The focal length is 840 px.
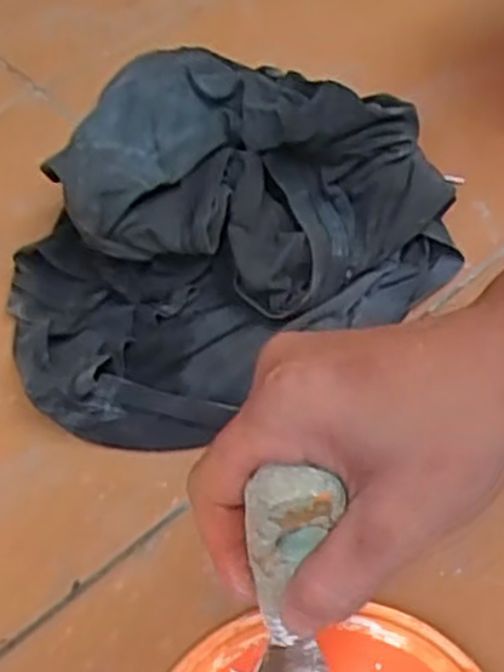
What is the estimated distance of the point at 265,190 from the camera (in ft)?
1.90

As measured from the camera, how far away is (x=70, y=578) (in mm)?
446

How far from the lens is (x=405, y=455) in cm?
23.3

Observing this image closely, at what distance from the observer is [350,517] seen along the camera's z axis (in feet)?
0.79

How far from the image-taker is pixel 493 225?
581 millimetres

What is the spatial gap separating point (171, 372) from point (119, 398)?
0.04m

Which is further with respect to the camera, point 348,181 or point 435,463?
point 348,181

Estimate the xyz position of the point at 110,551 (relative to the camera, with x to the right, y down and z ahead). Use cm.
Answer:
(-7.6, 11.6, 45.1)

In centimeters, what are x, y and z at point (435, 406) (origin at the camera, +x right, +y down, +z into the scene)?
(5.1, 2.0, 23.2)

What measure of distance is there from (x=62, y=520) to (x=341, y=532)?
265mm

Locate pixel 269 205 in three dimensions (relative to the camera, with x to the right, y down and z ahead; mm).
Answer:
(12, -82, 554)

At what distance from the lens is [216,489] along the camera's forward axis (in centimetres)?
24.8

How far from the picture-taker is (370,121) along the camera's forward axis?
0.53 m

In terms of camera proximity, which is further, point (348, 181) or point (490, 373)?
point (348, 181)

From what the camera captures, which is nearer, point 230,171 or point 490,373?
point 490,373

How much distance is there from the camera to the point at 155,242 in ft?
1.78

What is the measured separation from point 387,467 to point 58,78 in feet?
2.00

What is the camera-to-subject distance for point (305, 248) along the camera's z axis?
1.735ft

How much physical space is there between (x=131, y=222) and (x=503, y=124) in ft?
0.97

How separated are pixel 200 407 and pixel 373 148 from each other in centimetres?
19.8

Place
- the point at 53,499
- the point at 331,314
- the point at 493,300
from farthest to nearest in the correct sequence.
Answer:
the point at 331,314
the point at 53,499
the point at 493,300

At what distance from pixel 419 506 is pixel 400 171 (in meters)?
0.35

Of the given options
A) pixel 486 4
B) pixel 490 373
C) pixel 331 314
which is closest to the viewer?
pixel 490 373
